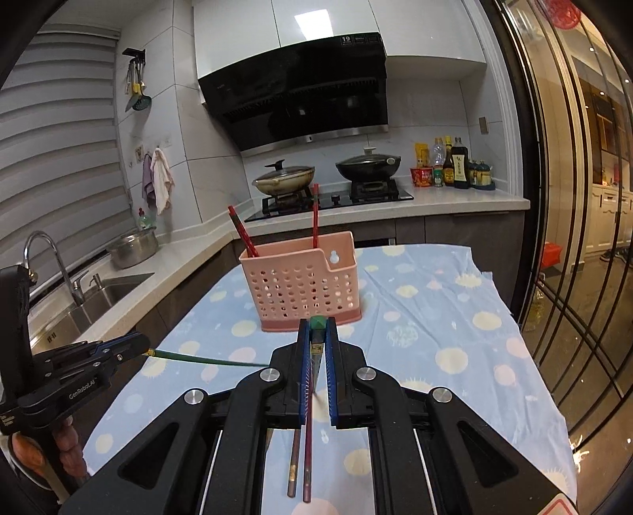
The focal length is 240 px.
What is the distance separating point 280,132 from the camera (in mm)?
1233

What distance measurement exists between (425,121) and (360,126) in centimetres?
41.1

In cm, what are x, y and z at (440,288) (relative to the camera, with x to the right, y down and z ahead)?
(24.9, 4.4, 45.7)

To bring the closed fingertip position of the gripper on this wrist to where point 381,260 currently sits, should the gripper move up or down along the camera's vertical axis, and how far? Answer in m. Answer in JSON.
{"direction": "up", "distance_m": 0.053}

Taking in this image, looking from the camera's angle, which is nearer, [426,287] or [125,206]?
[426,287]

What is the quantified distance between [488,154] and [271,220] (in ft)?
3.882

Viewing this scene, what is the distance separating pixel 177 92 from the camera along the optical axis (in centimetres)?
75.4

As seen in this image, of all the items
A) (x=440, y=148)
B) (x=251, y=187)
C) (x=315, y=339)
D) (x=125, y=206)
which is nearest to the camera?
(x=315, y=339)

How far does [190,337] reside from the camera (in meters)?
0.439

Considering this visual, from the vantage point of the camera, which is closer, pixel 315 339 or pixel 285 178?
pixel 315 339

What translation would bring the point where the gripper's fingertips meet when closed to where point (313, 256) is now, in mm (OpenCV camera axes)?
(-9, -52, 239)

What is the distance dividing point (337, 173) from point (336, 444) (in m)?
1.384

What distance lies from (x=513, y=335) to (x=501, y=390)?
11.5 cm

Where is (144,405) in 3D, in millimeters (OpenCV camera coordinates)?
(-284, 226, 278)

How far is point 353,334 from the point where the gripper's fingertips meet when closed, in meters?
0.275

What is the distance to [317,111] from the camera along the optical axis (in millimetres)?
1123

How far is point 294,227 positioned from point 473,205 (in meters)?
0.718

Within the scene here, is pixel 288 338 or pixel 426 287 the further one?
pixel 426 287

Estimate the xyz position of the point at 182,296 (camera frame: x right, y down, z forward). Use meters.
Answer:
(-0.428, 0.094, 0.686)

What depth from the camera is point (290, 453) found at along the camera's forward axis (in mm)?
215

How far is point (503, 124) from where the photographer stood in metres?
0.748

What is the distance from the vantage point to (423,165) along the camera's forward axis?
123.6 cm

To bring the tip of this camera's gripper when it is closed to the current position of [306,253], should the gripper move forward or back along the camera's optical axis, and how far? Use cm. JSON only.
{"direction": "forward", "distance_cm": 23.6}

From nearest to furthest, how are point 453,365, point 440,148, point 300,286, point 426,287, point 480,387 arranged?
point 480,387, point 453,365, point 300,286, point 426,287, point 440,148

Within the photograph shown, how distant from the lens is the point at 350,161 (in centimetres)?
104.7

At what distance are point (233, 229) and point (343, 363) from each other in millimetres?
1016

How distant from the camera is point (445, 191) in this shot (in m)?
1.028
